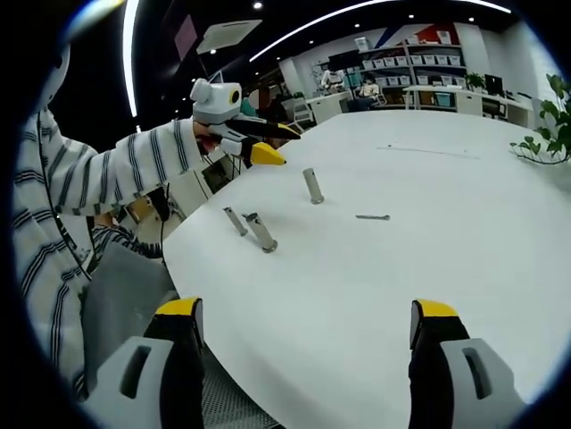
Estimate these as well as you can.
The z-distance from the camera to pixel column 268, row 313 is 8.1in.
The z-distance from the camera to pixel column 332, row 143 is 23.8in.
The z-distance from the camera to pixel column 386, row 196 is 11.8in.
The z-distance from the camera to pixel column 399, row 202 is 10.9in.
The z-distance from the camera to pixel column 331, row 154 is 20.8in.
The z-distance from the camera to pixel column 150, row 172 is 9.2in.
